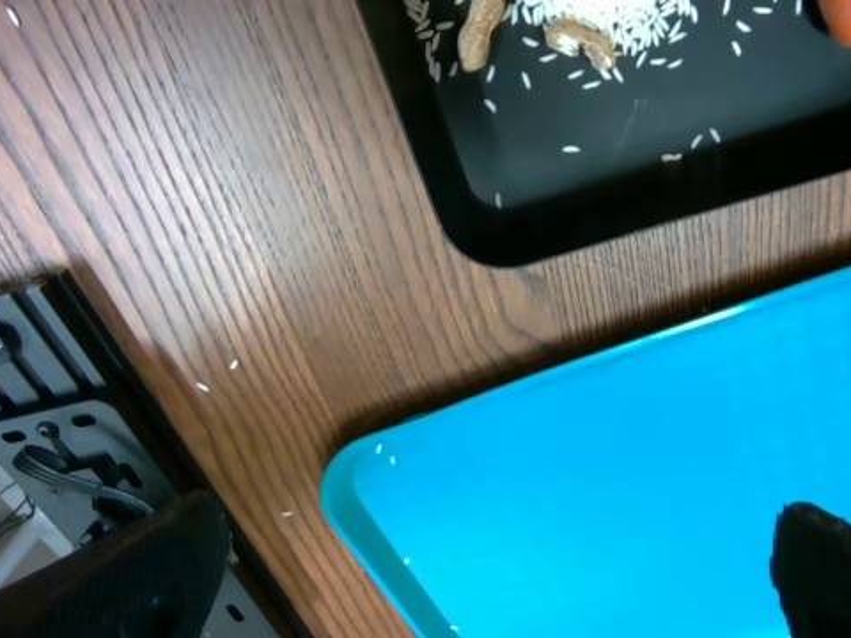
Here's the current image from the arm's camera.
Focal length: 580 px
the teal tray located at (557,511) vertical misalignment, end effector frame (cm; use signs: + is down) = 17.2
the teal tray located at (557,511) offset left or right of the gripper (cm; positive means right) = 3.2
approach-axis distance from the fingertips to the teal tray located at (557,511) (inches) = 7.0
